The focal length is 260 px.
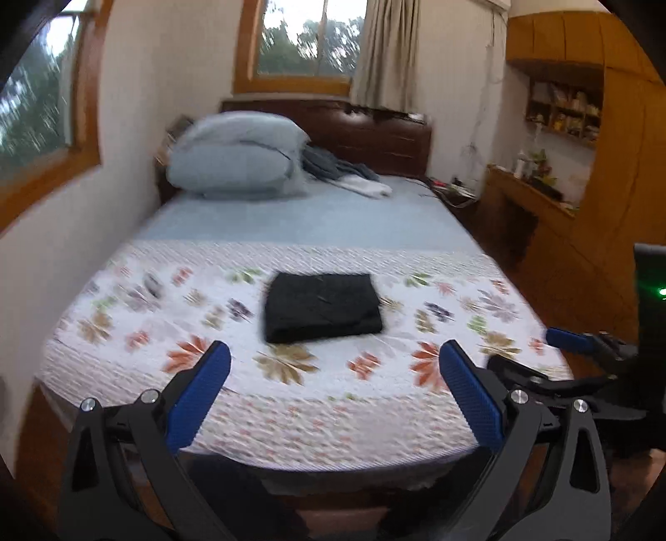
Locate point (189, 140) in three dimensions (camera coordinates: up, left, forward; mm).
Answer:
(740, 807, 1106)

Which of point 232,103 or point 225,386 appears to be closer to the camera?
point 225,386

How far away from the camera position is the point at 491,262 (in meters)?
1.046

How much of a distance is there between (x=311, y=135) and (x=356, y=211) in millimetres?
971

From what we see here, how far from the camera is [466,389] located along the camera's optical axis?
8.8 cm

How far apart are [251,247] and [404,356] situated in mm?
690

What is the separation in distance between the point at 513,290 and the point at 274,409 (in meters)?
0.991

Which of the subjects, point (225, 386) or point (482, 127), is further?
point (482, 127)

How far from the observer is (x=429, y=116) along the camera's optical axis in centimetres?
181.3

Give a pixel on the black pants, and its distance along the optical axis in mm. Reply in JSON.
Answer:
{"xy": [322, 307], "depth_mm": 673}

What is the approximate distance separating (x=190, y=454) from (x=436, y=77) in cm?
269.4

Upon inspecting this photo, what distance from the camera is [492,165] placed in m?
2.016

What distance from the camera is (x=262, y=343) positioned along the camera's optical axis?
2.027 ft

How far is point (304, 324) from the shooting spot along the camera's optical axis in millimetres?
616

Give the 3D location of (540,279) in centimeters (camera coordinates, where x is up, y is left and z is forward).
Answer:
(-4.0, -157.8, 150.5)

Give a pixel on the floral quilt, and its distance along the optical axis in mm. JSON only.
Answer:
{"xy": [137, 325], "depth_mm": 562}

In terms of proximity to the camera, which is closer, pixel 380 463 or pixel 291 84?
pixel 380 463

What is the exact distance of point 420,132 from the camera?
6.061 feet

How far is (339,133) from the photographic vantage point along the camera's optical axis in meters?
1.838
